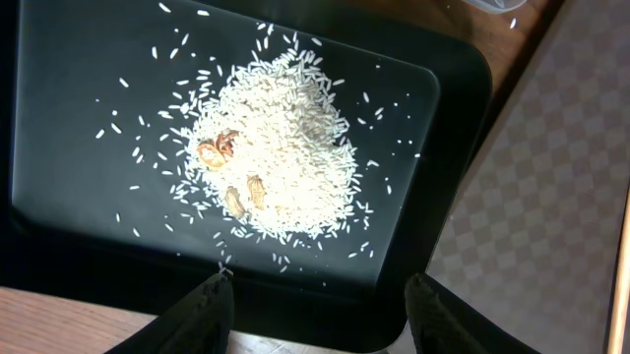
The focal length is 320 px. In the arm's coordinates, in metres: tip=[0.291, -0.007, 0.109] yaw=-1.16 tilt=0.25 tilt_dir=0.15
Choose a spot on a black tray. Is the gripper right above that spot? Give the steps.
Black tray: pixel (73, 259)
Going straight down, the gripper lands at: (304, 194)
Error right in the picture ≈ -0.147 m
Error up in the picture ≈ -0.043 m
Picture right, in the arm's axes = (cos(yaw), sin(yaw)) = (cos(-1.16), sin(-1.16)) = (0.399, -0.917)
Picture up, in the arm's axes = (-sin(yaw), cos(yaw)) = (0.917, 0.399)
Move = error right · picture right + error up · picture up = -0.147 · (0.399, -0.917) + (-0.043) · (0.917, 0.399) = (-0.098, 0.118) m
New position = tip + move = (0.291, -0.007) + (-0.098, 0.118) = (0.193, 0.111) m
Length of the move = √((-0.098)² + 0.118²) = 0.153 m
Lined up (within 0.02 m)? 0.153 ≥ 0.02, so no
